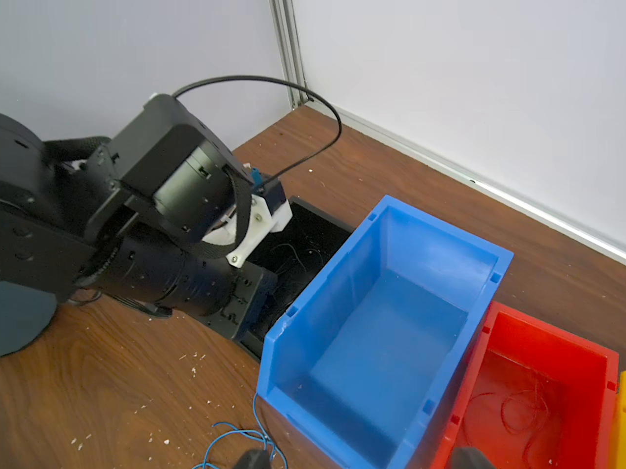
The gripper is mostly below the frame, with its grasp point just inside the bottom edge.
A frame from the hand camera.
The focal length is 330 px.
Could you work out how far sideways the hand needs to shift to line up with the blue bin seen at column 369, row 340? 0.027 meters right
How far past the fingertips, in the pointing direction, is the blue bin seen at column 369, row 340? About 0.280 meters
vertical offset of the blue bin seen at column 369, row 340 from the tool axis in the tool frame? 0.163 meters down
